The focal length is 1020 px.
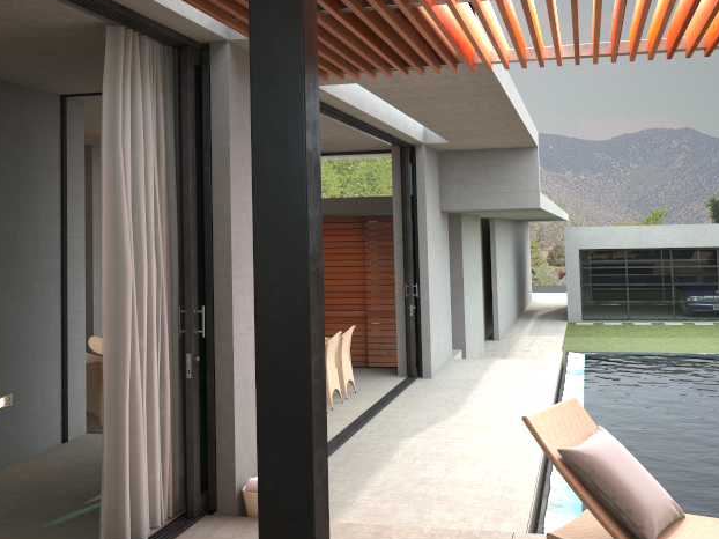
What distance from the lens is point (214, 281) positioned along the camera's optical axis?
6.44 meters

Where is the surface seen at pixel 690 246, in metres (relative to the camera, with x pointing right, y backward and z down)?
(9.48, -30.20, -0.70)

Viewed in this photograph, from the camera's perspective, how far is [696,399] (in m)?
12.6

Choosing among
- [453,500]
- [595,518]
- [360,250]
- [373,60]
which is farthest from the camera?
[360,250]

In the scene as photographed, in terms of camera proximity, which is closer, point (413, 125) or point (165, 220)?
point (165, 220)

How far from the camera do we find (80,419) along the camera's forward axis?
896 centimetres

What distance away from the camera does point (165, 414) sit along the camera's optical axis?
247 inches

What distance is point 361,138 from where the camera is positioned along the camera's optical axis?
13.3 metres

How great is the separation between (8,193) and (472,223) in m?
13.5

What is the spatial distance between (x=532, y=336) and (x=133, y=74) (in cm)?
2158

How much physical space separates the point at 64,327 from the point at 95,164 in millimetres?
5105

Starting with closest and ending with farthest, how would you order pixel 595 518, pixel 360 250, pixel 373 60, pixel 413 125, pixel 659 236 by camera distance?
1. pixel 595 518
2. pixel 373 60
3. pixel 413 125
4. pixel 360 250
5. pixel 659 236

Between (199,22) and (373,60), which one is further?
(373,60)

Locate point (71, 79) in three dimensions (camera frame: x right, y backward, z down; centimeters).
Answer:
(-224, -772, -147)

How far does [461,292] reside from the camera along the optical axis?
18580 millimetres

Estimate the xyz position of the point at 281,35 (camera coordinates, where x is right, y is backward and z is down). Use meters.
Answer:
(-0.17, -2.15, -0.50)

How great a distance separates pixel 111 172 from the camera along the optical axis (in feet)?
18.9

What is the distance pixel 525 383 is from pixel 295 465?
12.1m

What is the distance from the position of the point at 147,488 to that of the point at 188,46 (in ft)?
8.73

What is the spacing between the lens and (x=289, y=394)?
7.13 feet

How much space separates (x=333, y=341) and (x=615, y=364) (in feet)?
18.5

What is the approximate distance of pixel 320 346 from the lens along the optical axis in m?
2.24

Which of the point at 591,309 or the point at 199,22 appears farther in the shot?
the point at 591,309
